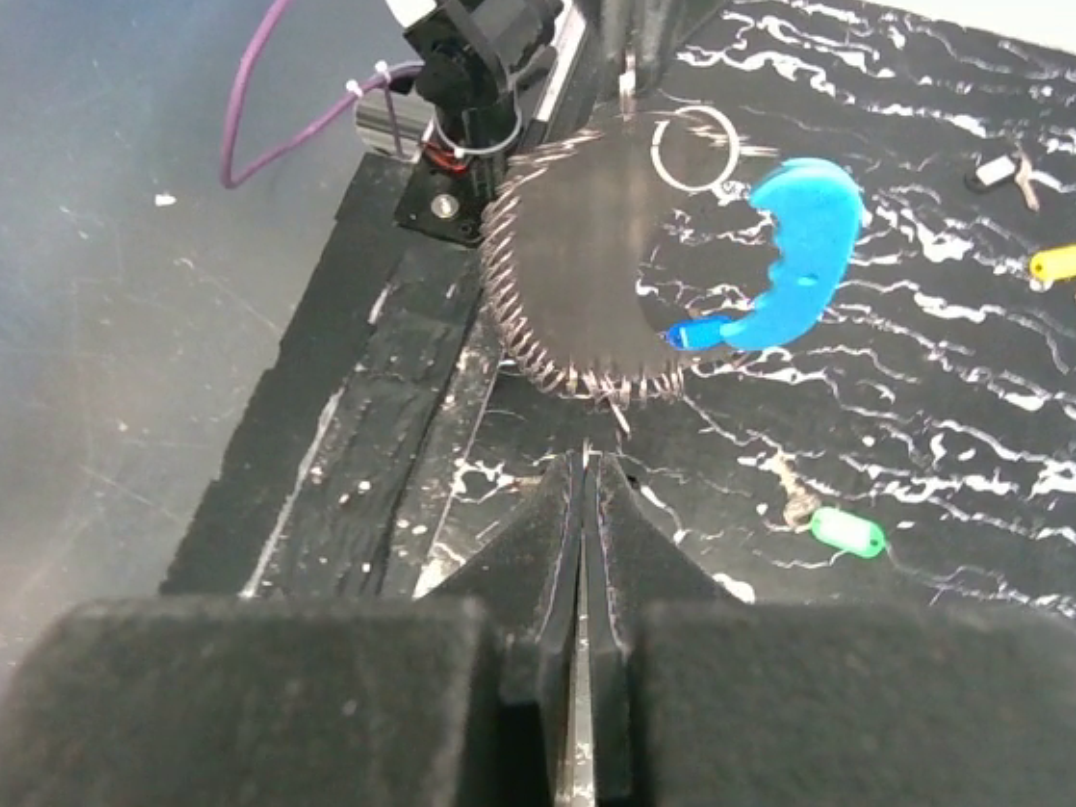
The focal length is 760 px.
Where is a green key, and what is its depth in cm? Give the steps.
Location: (844, 530)
Edges: (810, 520), (883, 545)
Size in pixels = √((883 - 810)² + (545 - 520)²) = 77 px
True size ≈ 5.0 cm
Depth = focal length · true size / size in pixels = 760 · 5.0 / 77 = 49.4 cm
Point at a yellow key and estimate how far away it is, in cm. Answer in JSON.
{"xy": [1069, 260], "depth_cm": 56.9}
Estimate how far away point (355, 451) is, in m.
0.50
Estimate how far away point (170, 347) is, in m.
0.52
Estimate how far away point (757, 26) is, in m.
0.65
